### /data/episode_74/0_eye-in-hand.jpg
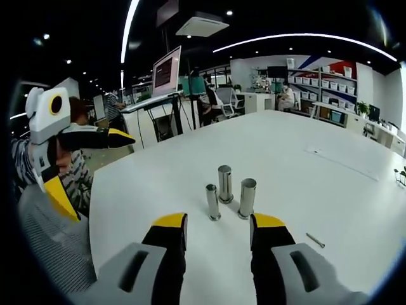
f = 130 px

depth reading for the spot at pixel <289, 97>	3212 mm
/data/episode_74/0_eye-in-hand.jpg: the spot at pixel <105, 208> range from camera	200 mm
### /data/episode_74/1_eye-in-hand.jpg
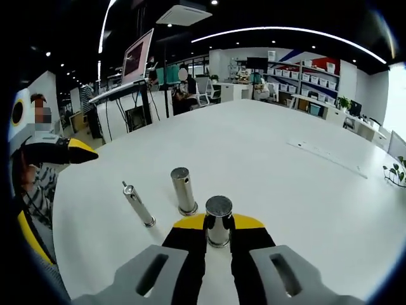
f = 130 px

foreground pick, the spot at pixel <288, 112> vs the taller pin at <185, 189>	the taller pin at <185, 189>
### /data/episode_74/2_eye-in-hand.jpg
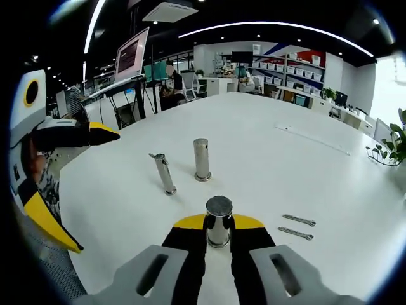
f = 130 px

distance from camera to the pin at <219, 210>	92 mm
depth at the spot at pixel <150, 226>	138 mm
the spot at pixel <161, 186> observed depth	195 mm
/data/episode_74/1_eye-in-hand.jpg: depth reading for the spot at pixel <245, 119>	486 mm
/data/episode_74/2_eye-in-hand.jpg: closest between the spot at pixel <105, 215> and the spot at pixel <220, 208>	the spot at pixel <220, 208>
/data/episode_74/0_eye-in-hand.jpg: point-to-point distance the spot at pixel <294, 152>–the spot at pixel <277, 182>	162 mm
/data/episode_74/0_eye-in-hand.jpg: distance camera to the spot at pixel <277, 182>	242 mm
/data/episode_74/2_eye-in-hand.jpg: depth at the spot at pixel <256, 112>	512 mm
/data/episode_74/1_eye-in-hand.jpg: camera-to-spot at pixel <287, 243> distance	115 mm
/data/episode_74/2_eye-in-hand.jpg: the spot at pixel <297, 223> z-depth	133 mm
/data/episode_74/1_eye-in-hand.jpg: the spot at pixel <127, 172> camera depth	231 mm
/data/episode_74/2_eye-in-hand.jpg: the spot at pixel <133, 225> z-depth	135 mm
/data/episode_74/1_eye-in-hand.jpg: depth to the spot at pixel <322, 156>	267 mm
